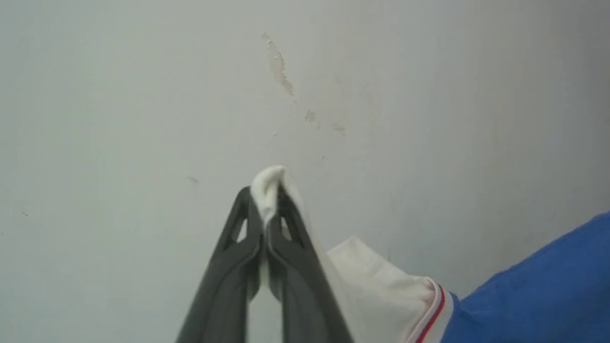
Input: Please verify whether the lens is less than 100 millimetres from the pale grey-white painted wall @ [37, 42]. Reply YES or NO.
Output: NO
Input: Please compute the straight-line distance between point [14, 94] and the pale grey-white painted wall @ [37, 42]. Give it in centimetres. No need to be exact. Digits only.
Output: 5
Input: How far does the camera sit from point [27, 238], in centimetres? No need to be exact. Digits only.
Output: 30
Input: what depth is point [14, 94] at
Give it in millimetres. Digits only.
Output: 288
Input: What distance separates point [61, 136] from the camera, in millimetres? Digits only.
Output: 305
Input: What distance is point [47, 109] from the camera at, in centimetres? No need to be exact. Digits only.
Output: 30
